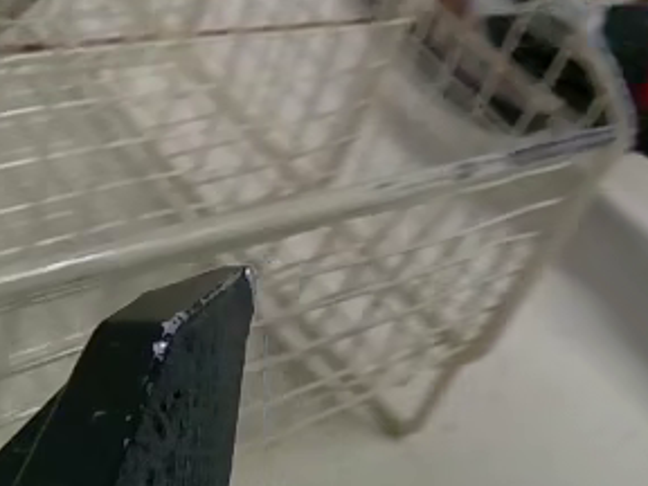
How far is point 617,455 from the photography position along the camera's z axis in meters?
0.284

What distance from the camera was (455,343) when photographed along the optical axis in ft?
0.875

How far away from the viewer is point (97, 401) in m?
0.071

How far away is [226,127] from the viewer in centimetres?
33.3

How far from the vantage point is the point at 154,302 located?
0.279 feet

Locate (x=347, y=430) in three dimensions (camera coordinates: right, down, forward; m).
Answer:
(0.007, 0.054, 0.258)

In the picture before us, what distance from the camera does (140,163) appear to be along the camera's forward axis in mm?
315

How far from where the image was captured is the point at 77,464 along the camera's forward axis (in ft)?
0.217

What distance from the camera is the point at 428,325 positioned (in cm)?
26.5

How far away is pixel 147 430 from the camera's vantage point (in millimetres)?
70
